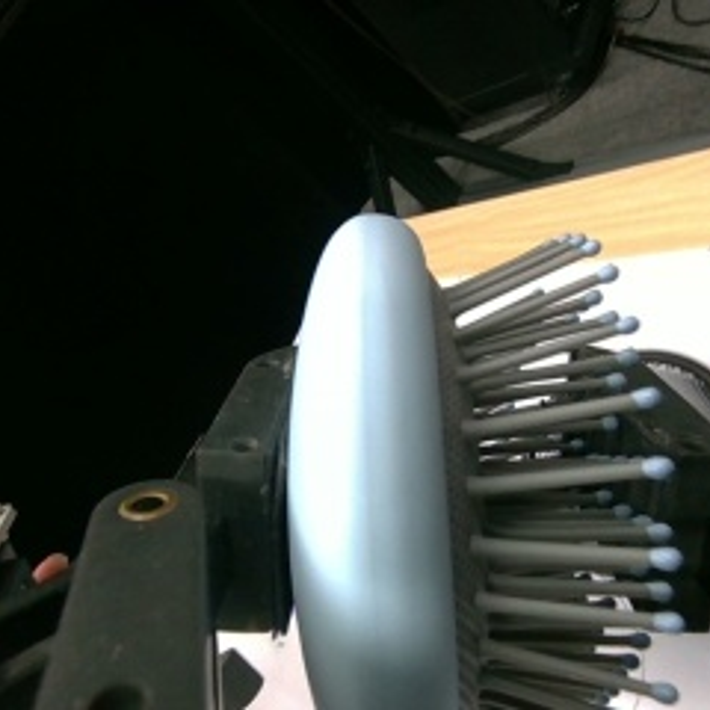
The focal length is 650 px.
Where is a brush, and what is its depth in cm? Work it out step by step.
Location: (486, 569)
Opposite edges: (288, 461), (673, 461)
Apparent size = 673 - 288 = 385 px
True size ~ 4.3 cm
Distance from the camera = focal length * true size / apparent size = 650 * 4.3 / 385 = 7.3 cm
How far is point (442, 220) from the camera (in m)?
0.621
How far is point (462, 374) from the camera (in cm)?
8.6
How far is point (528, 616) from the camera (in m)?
0.075
